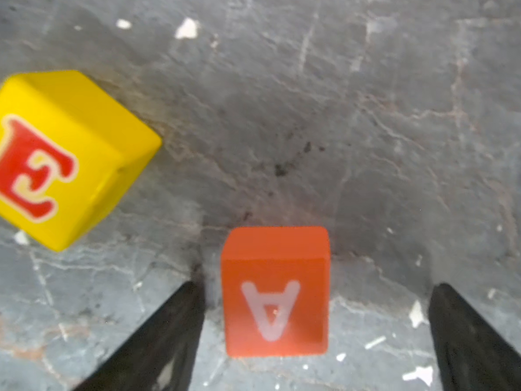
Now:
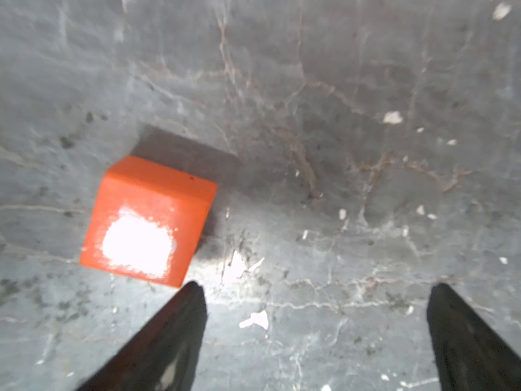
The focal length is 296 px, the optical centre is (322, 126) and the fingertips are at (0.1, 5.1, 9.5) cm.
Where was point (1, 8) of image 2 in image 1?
[250, 29]
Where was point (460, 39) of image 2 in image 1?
out of view
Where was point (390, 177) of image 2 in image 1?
out of view
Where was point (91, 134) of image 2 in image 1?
[305, 164]
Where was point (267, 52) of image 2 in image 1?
[499, 97]
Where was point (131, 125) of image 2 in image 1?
[346, 159]
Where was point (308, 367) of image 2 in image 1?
out of view
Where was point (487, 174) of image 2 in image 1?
out of view
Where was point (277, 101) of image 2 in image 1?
[497, 150]
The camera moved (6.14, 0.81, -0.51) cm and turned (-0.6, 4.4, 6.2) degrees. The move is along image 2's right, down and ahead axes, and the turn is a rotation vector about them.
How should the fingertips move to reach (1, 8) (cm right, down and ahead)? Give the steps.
Same point in image 1: (250, 29)
Lens distortion: small
Corrected for the turn = (250, 29) rotated by (0.6, -4.4, -6.2) degrees = (215, 33)
Parallax in x = 215 - 1 = 214 px
Pixels from centre = 215 - 322 = -107 px
Depth = (focal length × move right - pixels from centre × move ahead) / parallax = (296 × 6.14 - (-107) × (-0.51)) / 214 = (1817.44 - 54.57) / 214 = 1762.87 / 214 = 8.2 cm
Right of the camera ≈ -8.9 cm
Down from the camera ≈ -3.1 cm
Offset = (right, down, depth) - fingertips = (-8.9, -3.1, 8.2) - (0.1, 5.1, 9.5) = (-9.0, -8.2, -1.3) cm
Between the fingers? no
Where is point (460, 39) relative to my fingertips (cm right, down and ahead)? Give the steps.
Same point in image 1: out of view, so can't triangulate
Depth by eye ≈ 10.4 cm
Right of the camera ≈ 4.9 cm
Down from the camera ≈ -2.8 cm
Offset = (right, down, depth) - fingertips = (4.9, -2.8, 10.4) - (0.1, 5.1, 9.5) = (4.8, -7.9, 0.9) cm
Between the fingers? no
